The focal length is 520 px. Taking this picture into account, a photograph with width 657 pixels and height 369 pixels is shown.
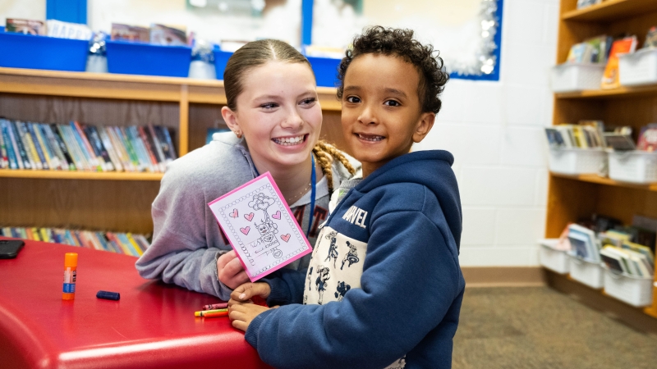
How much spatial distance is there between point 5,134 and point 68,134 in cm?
26

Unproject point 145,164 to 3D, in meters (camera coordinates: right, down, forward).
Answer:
(-0.85, -0.09, 2.42)

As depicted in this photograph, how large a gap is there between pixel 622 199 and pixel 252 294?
8.79 ft

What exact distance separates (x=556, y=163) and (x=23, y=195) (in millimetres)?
2869

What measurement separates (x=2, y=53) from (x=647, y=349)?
3.00m

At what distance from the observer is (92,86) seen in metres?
2.20

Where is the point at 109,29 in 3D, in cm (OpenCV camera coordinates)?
(-113, -80, 269)

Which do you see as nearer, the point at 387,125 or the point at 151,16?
the point at 387,125

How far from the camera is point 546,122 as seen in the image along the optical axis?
10.4 feet

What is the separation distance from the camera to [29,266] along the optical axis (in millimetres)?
1200

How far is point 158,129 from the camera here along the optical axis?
8.23ft

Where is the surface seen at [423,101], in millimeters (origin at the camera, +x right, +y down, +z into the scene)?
(181, -159, 998)

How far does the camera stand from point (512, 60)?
10.2 feet

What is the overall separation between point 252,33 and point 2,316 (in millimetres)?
2262

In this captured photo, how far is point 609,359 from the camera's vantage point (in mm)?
2131

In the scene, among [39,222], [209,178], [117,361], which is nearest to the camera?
[117,361]

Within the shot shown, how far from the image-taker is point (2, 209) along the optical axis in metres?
2.56

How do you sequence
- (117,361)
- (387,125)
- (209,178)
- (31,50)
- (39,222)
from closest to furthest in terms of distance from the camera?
1. (117,361)
2. (387,125)
3. (209,178)
4. (31,50)
5. (39,222)

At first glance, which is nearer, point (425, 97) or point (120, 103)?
point (425, 97)

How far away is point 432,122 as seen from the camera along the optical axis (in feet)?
3.40

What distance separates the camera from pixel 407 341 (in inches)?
30.7

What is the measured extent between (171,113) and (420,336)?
86.0 inches
